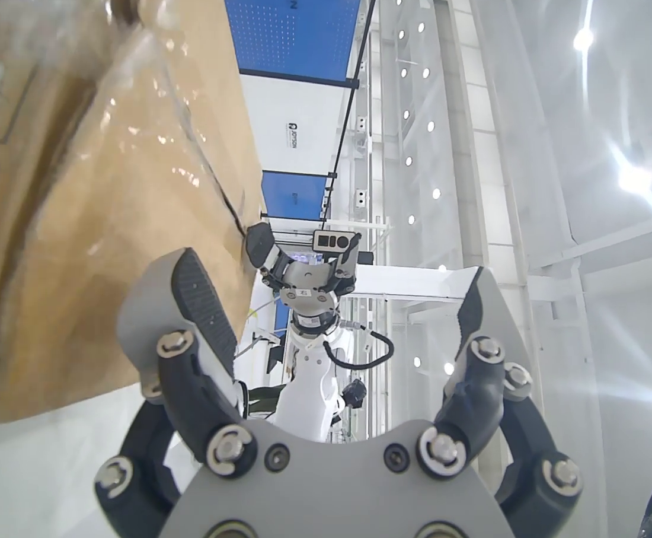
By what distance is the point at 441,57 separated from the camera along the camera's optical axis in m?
5.56

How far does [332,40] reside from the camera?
1867 millimetres

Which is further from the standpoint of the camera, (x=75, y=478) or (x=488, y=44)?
(x=488, y=44)

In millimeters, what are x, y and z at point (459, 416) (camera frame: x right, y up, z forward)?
(30, -33, 63)

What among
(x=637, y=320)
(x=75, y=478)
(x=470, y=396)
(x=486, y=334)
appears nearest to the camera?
(x=470, y=396)

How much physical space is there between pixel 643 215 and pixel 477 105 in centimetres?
338.9

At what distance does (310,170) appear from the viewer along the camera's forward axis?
3.29 meters

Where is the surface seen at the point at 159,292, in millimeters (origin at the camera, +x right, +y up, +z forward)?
(-49, -7, 85)

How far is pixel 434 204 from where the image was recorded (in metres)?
5.80

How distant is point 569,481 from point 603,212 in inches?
194.73

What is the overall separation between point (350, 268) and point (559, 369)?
541.2 cm

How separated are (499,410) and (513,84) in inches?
256.50

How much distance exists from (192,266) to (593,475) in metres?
5.57

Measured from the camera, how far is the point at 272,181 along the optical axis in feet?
11.68

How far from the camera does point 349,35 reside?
182.9 cm

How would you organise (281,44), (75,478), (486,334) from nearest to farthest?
(486,334) < (75,478) < (281,44)

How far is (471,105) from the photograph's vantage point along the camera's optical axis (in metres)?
5.02

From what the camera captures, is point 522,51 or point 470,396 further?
point 522,51

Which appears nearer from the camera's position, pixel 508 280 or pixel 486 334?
pixel 486 334

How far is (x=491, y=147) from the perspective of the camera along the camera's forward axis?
4968 millimetres

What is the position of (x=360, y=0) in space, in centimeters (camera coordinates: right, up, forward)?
(20.3, 166.6, 161.8)

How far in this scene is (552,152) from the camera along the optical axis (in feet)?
13.16

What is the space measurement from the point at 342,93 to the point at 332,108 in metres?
0.18
